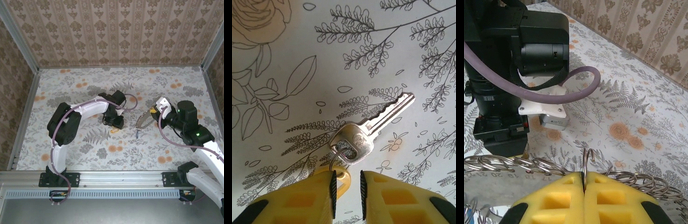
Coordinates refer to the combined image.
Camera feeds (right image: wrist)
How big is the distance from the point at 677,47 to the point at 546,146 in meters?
0.465

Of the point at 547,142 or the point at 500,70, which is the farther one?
the point at 547,142

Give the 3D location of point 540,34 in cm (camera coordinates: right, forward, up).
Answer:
(-3.6, 18.3, 7.7)

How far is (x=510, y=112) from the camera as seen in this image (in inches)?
9.57

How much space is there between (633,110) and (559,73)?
0.288m

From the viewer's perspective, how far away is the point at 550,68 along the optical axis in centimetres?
20.3

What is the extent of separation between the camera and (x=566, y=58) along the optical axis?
0.198 metres

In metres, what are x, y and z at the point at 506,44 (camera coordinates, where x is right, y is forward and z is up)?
(-0.072, 0.191, 0.071)

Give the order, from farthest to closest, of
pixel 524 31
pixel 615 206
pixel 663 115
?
pixel 663 115
pixel 524 31
pixel 615 206

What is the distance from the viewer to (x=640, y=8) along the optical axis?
544mm

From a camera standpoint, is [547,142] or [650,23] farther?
[650,23]

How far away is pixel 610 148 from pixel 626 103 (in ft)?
0.457

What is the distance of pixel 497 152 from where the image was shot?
261 millimetres

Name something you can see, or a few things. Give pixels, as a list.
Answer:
- keyring (557, 166)

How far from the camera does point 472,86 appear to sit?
21.6 centimetres

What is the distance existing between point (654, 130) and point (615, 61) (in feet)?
0.848

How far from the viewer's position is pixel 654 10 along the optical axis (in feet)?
1.697

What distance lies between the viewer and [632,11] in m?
0.567
